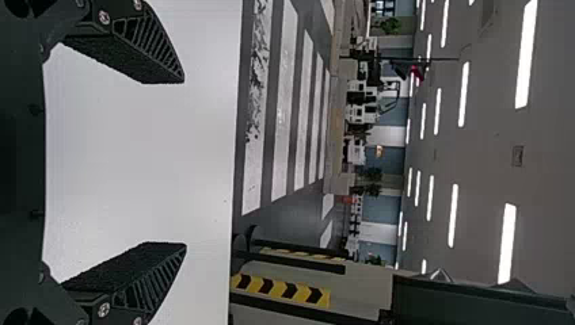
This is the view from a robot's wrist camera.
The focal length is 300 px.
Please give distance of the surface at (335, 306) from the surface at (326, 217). 5289 millimetres
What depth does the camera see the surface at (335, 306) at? 2168 millimetres
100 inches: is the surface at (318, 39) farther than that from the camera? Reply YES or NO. YES
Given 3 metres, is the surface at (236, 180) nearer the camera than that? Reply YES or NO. YES
